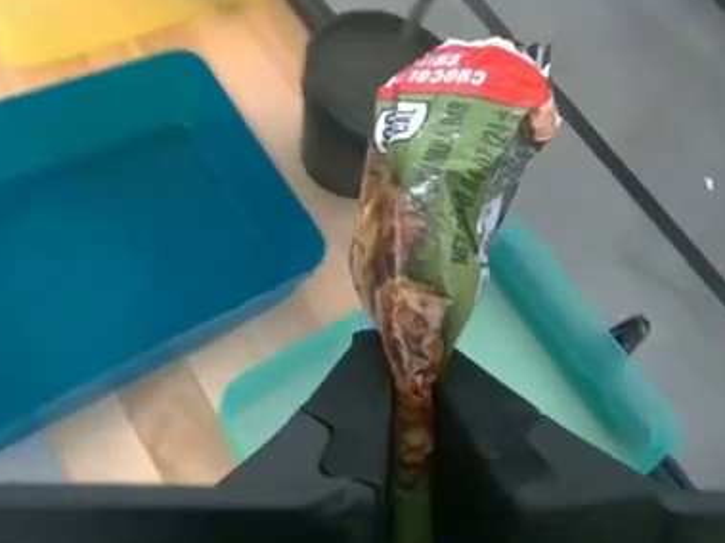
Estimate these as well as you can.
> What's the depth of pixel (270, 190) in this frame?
437 mm
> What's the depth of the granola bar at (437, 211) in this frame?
83 mm
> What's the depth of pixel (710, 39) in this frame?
2301 mm
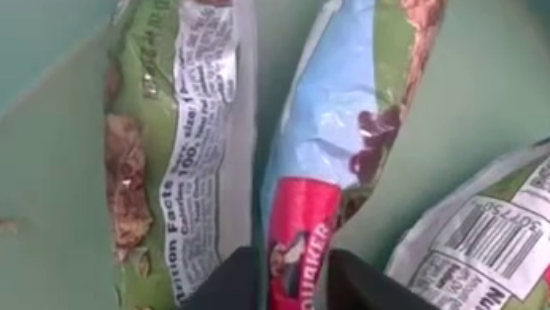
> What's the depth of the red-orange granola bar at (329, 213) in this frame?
95 mm
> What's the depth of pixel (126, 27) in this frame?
100 mm
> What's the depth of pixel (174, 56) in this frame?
99 mm
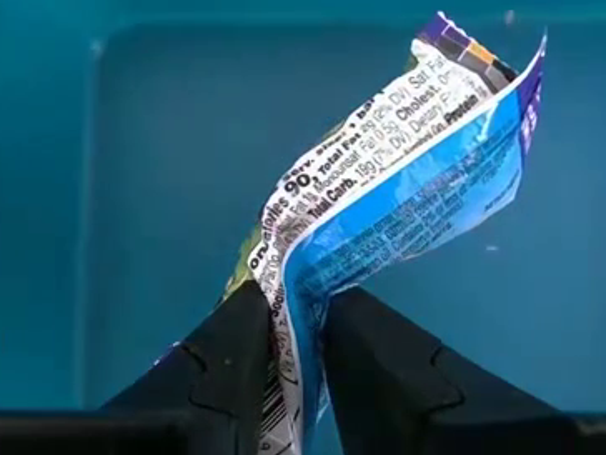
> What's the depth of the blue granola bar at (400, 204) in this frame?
100 mm
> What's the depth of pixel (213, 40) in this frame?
188 mm
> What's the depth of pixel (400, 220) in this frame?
102 mm
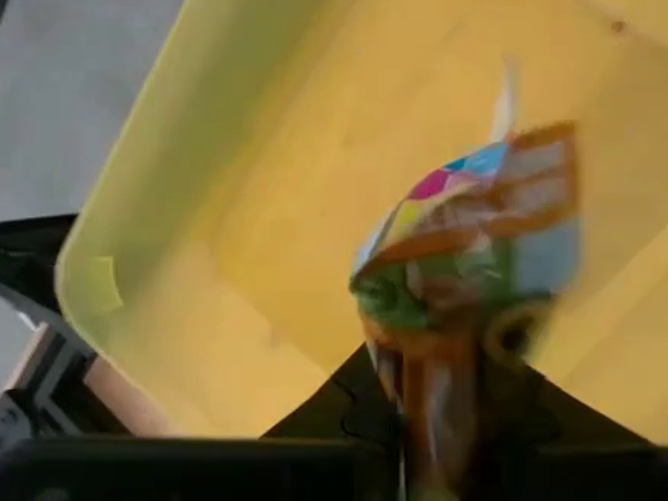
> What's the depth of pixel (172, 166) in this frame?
211 mm
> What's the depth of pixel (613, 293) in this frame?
178 mm
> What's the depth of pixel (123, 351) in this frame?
236 mm
